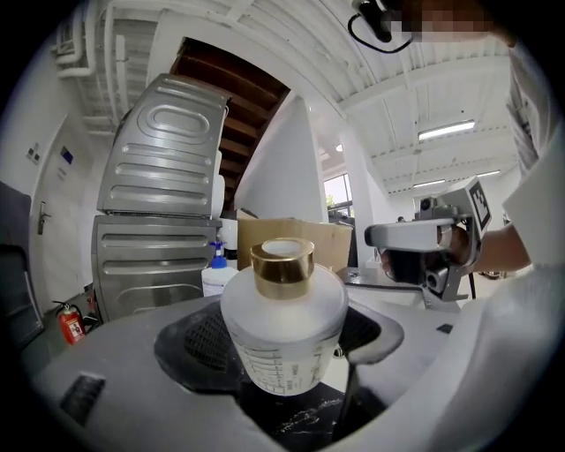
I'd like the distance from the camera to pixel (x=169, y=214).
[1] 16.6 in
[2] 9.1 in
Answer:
1
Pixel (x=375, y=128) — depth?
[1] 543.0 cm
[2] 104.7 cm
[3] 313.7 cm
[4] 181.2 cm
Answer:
4
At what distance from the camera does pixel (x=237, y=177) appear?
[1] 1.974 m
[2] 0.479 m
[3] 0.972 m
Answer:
1
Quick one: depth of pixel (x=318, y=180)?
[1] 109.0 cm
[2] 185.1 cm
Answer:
1
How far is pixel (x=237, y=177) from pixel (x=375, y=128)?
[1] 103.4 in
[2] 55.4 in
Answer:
1
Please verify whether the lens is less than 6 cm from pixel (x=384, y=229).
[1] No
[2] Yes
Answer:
1
